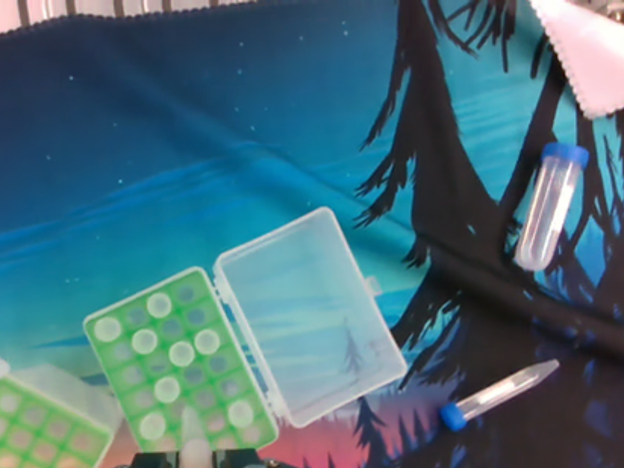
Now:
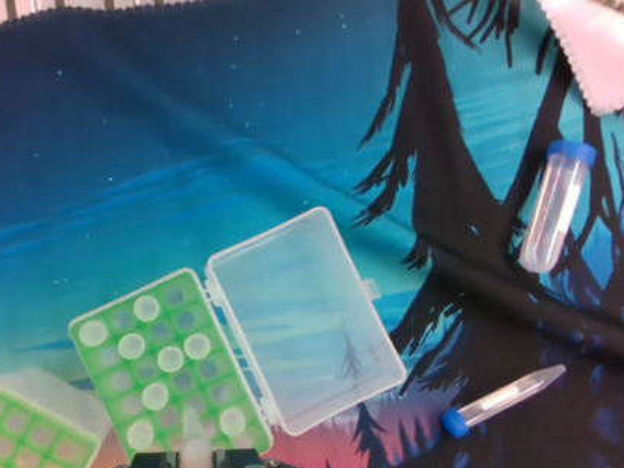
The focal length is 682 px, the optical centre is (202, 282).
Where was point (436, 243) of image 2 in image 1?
[435, 242]
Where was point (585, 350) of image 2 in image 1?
[578, 345]
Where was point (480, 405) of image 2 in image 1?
[477, 399]
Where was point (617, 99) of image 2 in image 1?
[609, 103]
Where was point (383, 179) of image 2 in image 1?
[384, 181]
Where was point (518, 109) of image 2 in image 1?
[514, 113]
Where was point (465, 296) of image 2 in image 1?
[463, 293]
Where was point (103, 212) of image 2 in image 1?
[113, 213]
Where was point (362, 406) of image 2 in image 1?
[363, 400]
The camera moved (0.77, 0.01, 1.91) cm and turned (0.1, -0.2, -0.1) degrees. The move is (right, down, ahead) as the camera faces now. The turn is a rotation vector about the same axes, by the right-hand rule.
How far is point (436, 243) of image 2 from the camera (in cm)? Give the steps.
Same point in image 1: (435, 242)
Lens distortion: small
Without the rotation = (435, 242) rotated by (-0.1, 0.2, 0.1) degrees = (438, 244)
Shift in x = 438 - 436 = 2 px, too small to triangulate
Estimated depth ~ 55.3 cm
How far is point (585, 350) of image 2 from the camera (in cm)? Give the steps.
Same point in image 1: (578, 345)
Lens distortion: small
Without the rotation = (578, 345) rotated by (-0.1, 0.2, 0.1) degrees = (581, 347)
Shift in x = 581 - 585 = -4 px, too small to triangulate
Estimated depth ~ 54.9 cm
